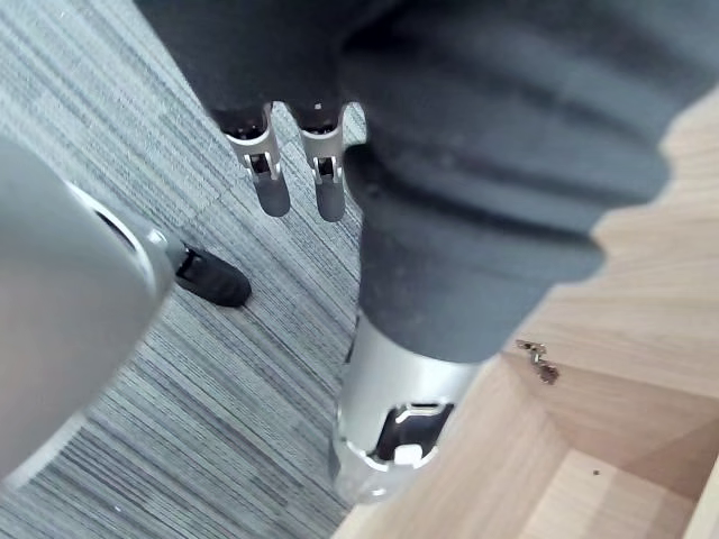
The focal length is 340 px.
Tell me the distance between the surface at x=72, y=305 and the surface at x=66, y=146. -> As the crow flies, the surface at x=72, y=305 to the surface at x=66, y=146 is 47.5 centimetres.
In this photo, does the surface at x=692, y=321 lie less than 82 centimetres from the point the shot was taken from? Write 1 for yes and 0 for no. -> 1
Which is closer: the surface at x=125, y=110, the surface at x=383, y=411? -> Between the surface at x=125, y=110 and the surface at x=383, y=411, the one that comes first in depth is the surface at x=383, y=411.
